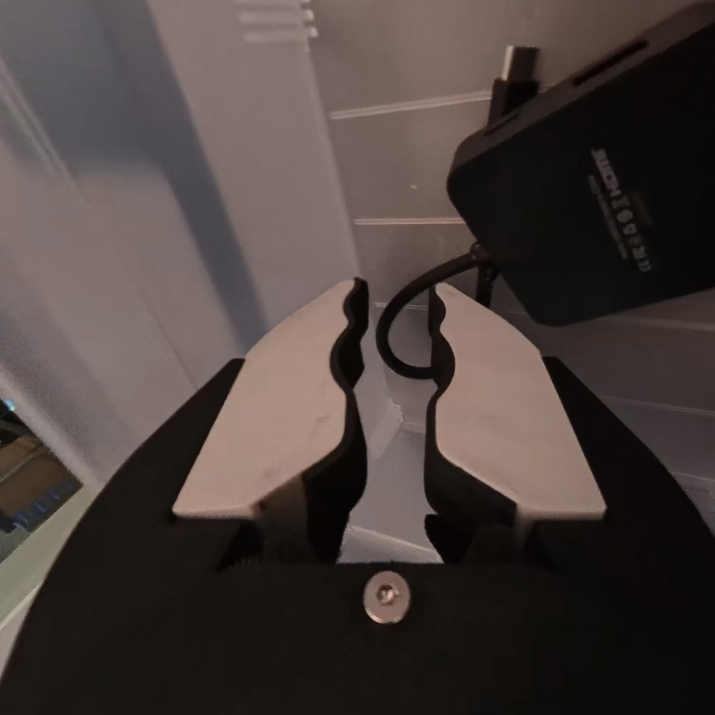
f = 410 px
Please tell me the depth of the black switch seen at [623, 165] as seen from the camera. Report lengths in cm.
7.6cm
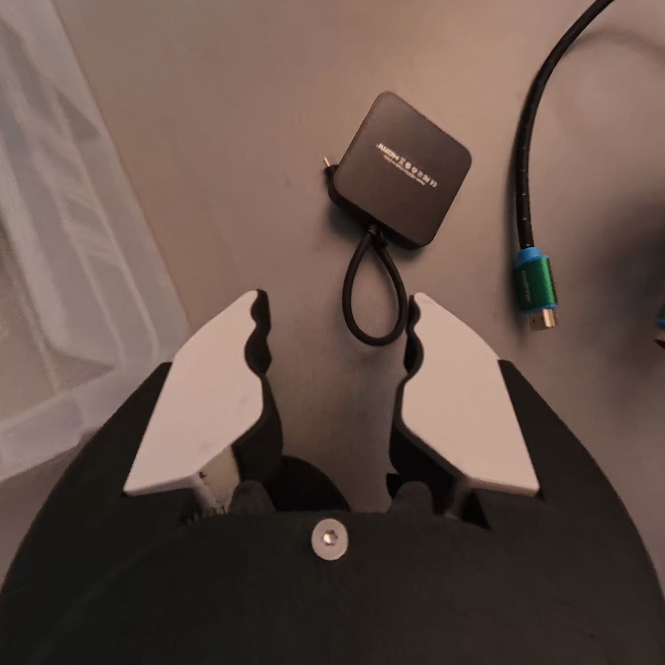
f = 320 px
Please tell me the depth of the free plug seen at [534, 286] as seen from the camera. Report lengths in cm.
15.7cm
